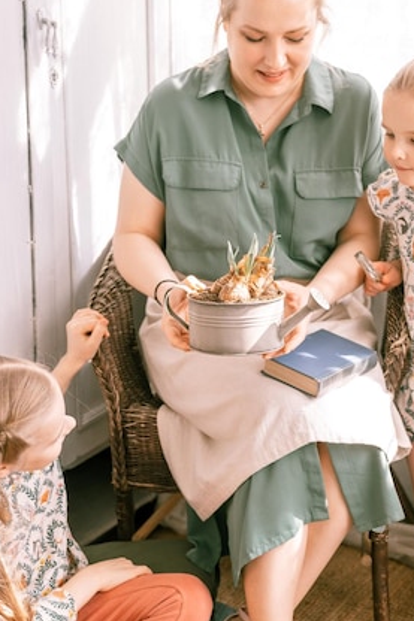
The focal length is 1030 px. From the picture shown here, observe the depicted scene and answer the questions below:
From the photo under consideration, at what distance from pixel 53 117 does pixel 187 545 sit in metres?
0.93

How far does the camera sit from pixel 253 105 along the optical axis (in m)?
2.09

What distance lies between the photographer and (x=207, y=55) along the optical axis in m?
2.58

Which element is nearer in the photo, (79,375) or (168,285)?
(168,285)

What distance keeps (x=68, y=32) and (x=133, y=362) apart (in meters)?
0.71

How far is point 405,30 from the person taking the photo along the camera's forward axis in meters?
2.30

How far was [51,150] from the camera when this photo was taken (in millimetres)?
2142

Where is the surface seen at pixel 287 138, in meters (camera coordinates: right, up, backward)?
(0.16, 0.35, -2.09)

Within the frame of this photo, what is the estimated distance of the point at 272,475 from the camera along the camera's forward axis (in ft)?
5.97

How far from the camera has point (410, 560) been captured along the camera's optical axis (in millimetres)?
2431

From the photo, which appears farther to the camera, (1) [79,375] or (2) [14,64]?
(1) [79,375]

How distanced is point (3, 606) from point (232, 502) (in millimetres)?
447

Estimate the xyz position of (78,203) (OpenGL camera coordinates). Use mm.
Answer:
(-282, 235, -2258)

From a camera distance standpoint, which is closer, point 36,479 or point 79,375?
point 36,479

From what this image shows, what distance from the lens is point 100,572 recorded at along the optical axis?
1.89 meters

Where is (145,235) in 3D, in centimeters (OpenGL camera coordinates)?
(-13, 16, -212)

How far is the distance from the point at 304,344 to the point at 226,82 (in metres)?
0.56

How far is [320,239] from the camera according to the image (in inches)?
84.2

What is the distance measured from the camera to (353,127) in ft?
6.87

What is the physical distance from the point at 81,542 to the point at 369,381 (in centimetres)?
91

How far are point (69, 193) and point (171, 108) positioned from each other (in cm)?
31
